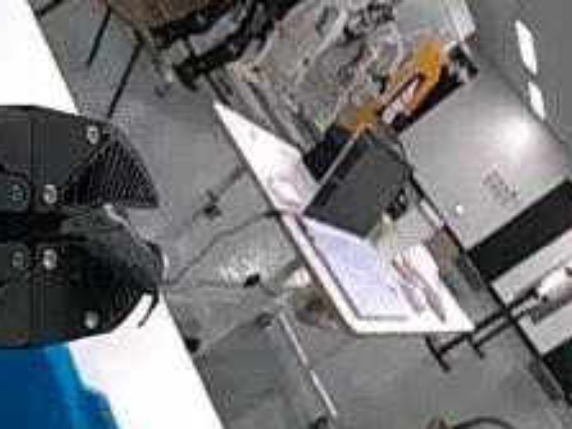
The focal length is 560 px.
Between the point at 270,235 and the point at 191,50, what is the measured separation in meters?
1.46

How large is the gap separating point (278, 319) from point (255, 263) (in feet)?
1.63

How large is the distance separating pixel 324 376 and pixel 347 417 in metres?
0.20

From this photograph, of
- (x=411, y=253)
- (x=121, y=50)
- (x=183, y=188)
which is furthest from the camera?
(x=121, y=50)

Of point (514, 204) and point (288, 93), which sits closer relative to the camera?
point (288, 93)

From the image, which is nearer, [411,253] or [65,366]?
[65,366]

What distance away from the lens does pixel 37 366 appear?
0.869 feet

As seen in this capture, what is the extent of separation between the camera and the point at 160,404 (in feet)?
1.33

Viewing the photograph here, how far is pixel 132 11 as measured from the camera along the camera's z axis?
2.11 metres

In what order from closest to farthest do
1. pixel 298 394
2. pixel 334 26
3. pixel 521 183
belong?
pixel 298 394 < pixel 334 26 < pixel 521 183

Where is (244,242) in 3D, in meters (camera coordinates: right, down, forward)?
(-0.198, 0.142, 2.821)

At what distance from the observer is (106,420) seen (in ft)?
0.83

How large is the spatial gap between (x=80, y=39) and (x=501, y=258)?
7.11 m

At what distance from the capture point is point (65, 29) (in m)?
2.75

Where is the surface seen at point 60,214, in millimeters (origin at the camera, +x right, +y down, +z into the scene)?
(-62, 0, 159)

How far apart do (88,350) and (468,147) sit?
8479 mm

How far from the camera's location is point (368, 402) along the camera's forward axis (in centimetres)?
268.0

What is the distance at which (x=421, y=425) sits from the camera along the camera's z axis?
3.07 m

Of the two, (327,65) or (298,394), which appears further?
(327,65)

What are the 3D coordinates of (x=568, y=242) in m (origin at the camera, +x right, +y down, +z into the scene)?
(4.228, 0.421, 7.985)

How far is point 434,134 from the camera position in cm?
840.5

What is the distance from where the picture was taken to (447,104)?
8335 millimetres

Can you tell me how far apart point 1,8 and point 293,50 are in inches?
196.03
